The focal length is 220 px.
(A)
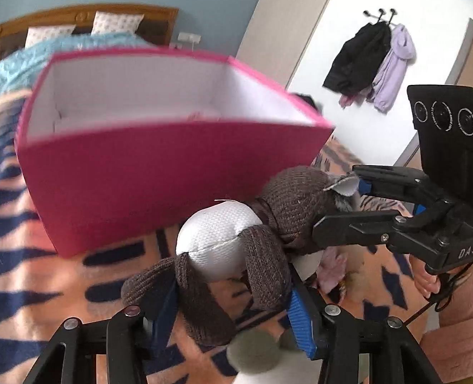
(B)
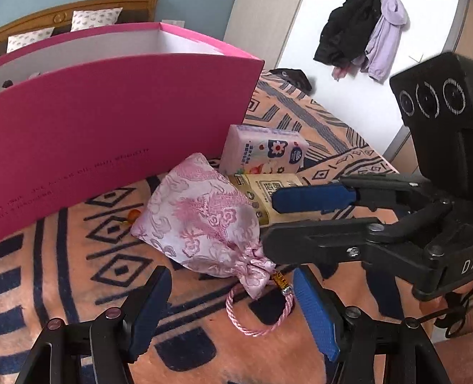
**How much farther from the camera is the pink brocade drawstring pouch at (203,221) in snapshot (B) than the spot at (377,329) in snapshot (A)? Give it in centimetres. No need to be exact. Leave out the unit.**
6

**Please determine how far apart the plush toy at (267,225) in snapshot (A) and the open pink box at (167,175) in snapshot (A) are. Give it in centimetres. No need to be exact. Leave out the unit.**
7

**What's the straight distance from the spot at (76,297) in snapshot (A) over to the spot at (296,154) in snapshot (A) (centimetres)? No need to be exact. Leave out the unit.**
24

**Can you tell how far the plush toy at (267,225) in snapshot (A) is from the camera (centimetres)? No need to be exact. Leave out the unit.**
11

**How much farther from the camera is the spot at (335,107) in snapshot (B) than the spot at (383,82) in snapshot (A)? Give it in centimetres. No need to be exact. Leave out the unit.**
34

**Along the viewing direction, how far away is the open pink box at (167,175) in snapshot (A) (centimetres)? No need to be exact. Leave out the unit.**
14

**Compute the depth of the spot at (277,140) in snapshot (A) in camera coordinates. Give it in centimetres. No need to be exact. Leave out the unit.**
19

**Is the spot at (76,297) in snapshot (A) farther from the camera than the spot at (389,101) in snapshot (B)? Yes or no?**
No.

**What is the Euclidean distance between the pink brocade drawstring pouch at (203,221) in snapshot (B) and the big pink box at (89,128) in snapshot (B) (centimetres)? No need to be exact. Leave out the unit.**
9

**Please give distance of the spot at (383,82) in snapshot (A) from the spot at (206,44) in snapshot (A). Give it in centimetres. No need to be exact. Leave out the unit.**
173

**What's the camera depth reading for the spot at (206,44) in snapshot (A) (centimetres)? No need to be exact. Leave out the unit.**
193

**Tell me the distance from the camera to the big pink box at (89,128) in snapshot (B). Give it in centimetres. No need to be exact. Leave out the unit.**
11

